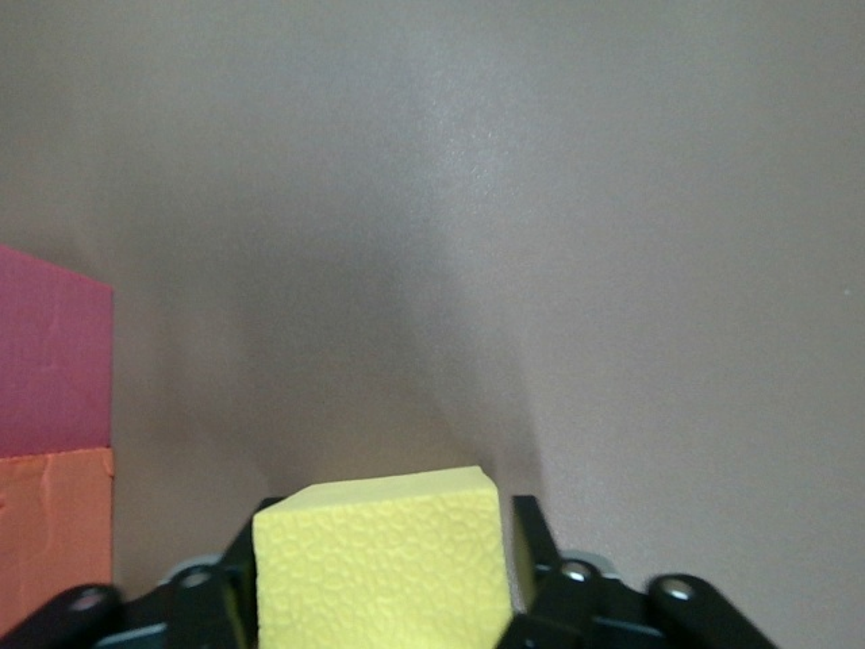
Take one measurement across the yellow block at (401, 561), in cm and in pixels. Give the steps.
Actual size ≈ 5.7 cm
Edge pixels: (257, 569), (504, 556)
Size in pixels = √((504 - 257)² + (569 - 556)²) = 247 px
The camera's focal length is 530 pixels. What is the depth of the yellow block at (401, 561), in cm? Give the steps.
Depth = focal length · actual size / size in pixels = 530 · 5.7 / 247 = 12.2 cm
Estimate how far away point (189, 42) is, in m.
0.214
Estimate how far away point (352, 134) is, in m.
0.205
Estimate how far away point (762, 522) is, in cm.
17.9
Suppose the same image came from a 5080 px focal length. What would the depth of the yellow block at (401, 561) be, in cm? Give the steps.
Depth = focal length · actual size / size in pixels = 5080 · 5.7 / 247 = 117.2 cm
